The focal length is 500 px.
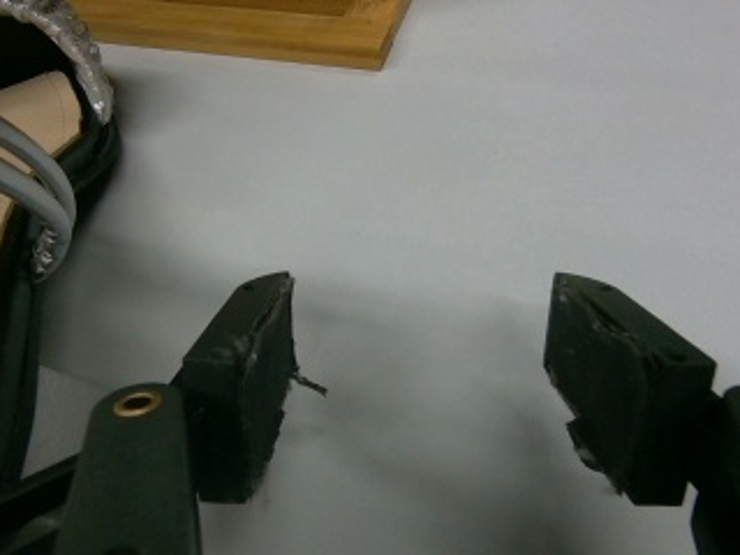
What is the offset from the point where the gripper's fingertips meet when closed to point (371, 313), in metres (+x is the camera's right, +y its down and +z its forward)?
(-0.010, 0.001, 0.023)

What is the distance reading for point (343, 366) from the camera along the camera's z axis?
0.418ft

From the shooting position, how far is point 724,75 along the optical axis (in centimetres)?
18.2

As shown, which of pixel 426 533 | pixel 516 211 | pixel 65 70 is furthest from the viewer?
pixel 65 70

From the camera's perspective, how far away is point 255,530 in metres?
0.107

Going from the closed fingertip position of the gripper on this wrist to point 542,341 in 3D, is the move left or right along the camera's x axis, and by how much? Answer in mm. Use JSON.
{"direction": "right", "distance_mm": 34}

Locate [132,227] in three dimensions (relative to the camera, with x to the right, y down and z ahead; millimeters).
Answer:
(-75, -16, 159)

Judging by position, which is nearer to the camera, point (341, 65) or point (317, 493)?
point (317, 493)

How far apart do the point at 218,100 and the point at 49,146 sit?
2.43 inches

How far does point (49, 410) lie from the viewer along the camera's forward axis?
4.95 inches

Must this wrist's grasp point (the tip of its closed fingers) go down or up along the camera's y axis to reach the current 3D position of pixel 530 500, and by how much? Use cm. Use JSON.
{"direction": "down", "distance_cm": 3.9}

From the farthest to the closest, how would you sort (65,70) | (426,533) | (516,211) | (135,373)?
(65,70) → (516,211) → (135,373) → (426,533)

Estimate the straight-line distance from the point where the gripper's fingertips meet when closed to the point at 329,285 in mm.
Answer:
37

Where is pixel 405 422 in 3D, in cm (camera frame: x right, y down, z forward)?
(0.9, 3.4, 11.8)

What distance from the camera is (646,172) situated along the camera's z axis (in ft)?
0.517

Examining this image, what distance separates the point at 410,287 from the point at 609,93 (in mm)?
111

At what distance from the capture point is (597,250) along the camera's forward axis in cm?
14.2

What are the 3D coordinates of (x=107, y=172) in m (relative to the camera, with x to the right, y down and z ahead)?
(-0.091, -0.036, 0.174)

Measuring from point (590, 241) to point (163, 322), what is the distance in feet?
0.404

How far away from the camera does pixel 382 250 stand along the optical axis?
0.147m

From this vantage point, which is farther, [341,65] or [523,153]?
[341,65]

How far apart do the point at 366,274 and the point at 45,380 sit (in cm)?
8.9

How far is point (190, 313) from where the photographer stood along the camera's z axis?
139mm

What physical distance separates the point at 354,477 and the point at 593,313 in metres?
0.064

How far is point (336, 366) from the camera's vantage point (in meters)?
0.127

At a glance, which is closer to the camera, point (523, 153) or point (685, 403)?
point (685, 403)

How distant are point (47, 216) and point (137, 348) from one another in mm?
53
